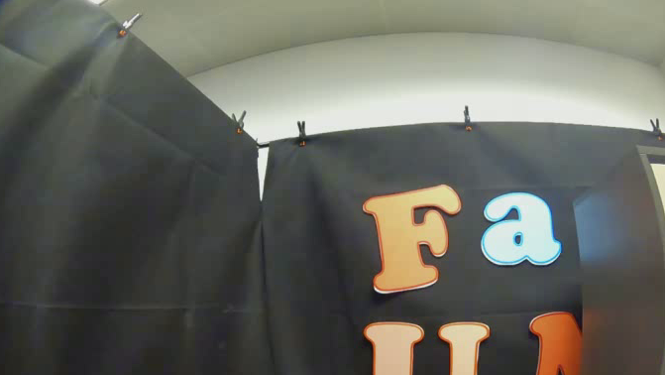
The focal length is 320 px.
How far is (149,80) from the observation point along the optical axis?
0.588 meters

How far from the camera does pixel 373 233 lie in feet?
2.961

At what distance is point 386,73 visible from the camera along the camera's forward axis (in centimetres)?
175.0

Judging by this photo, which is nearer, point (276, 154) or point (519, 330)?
point (519, 330)

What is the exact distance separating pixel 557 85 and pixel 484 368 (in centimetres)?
178.0

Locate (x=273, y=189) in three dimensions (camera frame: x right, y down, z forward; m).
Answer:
(-0.197, 0.005, 1.043)

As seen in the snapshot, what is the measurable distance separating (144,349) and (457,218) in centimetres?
84.0

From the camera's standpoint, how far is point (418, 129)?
1022 mm

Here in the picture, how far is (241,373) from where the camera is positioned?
2.105 ft

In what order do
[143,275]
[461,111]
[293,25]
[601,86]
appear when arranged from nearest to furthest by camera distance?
1. [143,275]
2. [461,111]
3. [601,86]
4. [293,25]

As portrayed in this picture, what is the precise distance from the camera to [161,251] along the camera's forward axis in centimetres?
55.3

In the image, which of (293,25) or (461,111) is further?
(293,25)

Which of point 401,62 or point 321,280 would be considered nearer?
point 321,280

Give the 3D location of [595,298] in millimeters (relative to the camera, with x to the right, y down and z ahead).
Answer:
(532, 225, 441)

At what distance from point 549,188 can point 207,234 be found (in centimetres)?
94.2

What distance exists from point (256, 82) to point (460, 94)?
1345 mm

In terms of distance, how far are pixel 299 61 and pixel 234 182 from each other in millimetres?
1515

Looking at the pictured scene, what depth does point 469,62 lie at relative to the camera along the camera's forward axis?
163.7cm

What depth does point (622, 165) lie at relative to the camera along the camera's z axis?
364 mm

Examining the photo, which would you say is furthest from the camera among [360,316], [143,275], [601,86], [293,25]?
[293,25]

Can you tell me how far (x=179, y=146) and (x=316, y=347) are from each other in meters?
0.726

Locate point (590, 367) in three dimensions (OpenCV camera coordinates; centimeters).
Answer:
(53.5, 39.3, 38.8)

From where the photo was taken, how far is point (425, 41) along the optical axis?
1800mm
